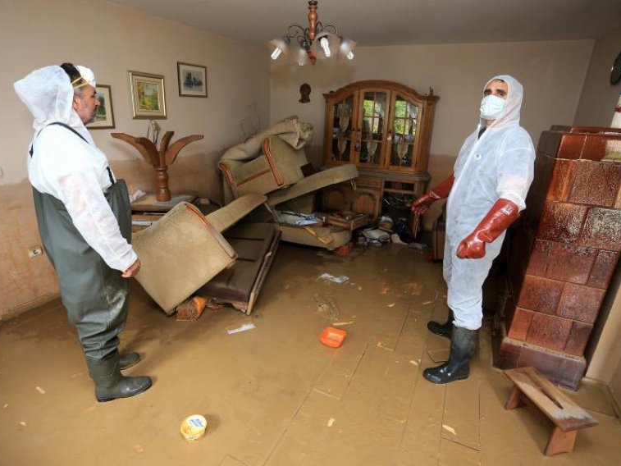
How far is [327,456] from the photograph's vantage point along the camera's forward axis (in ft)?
5.08

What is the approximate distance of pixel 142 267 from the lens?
2246mm

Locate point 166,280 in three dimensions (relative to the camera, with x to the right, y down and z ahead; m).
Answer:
(-0.96, 0.32, 2.31)

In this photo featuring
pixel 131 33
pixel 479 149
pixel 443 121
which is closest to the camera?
pixel 479 149

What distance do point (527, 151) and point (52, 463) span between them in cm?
247

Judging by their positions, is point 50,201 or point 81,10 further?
point 81,10

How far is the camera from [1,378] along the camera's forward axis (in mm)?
1893

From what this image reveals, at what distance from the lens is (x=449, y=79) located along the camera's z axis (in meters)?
4.07

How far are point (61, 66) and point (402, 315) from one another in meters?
2.51

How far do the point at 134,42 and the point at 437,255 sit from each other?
339 centimetres

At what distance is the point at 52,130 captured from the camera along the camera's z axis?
53.3 inches

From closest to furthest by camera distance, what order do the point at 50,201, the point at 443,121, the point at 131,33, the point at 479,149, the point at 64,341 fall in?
the point at 50,201
the point at 479,149
the point at 64,341
the point at 131,33
the point at 443,121

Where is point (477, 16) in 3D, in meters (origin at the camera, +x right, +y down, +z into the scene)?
(1.37, -1.77, 2.90)

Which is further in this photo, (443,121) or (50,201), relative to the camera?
(443,121)

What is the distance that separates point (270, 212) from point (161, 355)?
1840 mm

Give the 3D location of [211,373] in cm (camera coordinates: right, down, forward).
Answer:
(-57, 81, 200)

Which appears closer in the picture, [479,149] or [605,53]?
[479,149]

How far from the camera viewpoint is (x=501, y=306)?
245 centimetres

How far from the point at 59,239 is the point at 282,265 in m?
2.14

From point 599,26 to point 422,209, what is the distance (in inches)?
96.2

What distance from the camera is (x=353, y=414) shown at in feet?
5.80

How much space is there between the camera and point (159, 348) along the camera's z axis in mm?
2186

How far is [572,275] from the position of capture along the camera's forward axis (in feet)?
5.93
